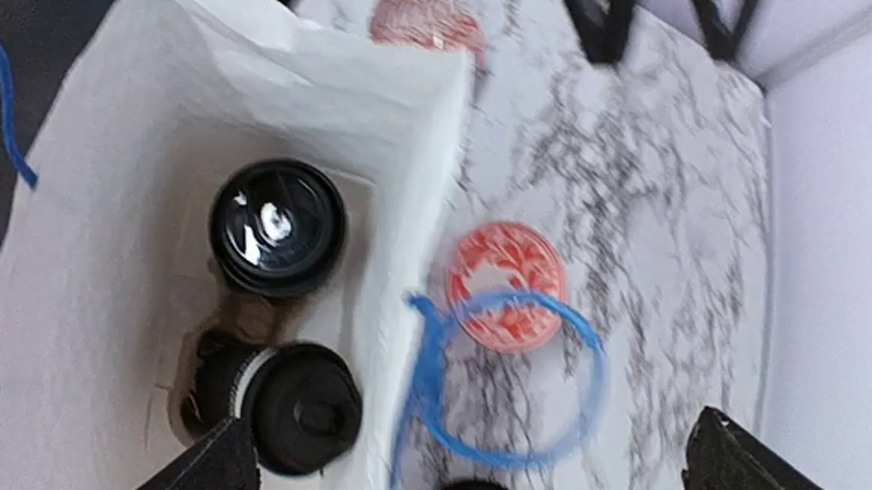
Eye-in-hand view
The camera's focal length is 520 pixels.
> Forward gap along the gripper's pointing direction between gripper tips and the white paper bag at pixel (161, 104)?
7.2 inches
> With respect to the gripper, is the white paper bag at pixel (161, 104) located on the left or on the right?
left
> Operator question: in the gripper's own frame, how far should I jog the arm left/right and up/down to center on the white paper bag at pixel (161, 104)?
left 6.7 inches / up 0.8 inches
